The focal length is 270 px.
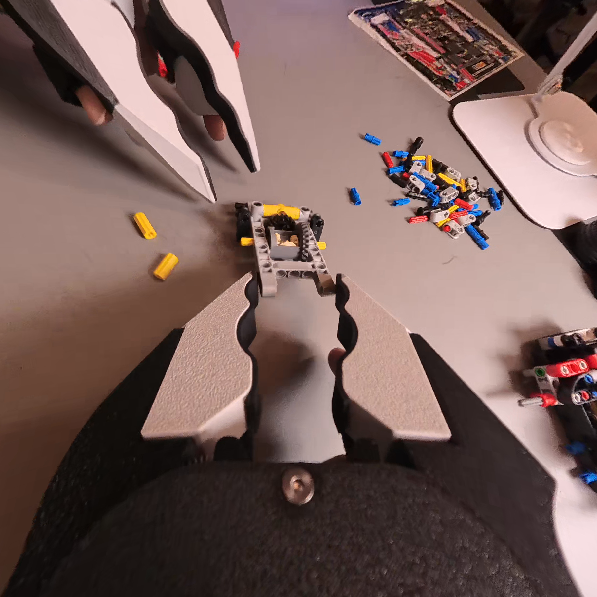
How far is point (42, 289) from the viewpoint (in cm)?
15.2

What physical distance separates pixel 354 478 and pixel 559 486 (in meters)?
0.203

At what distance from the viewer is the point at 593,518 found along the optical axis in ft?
0.516

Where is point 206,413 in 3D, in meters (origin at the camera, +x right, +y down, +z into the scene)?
(-0.023, 0.029, 0.066)

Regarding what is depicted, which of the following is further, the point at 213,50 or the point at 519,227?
the point at 519,227

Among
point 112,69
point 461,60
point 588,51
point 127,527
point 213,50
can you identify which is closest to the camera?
point 127,527

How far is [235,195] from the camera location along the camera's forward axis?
19.9 centimetres

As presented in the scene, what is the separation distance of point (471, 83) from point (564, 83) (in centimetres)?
166.6

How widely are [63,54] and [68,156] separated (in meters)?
0.090

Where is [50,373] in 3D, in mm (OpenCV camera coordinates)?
(-128, 39, 138)

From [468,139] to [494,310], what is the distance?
0.185 metres

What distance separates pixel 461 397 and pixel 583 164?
0.367 metres

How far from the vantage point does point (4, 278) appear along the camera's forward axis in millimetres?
150

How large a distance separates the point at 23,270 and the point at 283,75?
268 millimetres

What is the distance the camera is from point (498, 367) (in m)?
0.184

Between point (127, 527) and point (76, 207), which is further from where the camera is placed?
point (76, 207)

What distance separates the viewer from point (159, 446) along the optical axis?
60 mm

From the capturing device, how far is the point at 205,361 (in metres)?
0.081

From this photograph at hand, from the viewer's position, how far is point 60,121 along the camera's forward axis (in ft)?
0.640

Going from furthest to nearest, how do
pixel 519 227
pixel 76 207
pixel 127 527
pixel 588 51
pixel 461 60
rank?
1. pixel 588 51
2. pixel 461 60
3. pixel 519 227
4. pixel 76 207
5. pixel 127 527

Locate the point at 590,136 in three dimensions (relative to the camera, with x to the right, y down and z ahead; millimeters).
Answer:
(335, -184, 304)

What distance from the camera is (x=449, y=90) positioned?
301 mm

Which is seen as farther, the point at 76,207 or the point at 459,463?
the point at 76,207
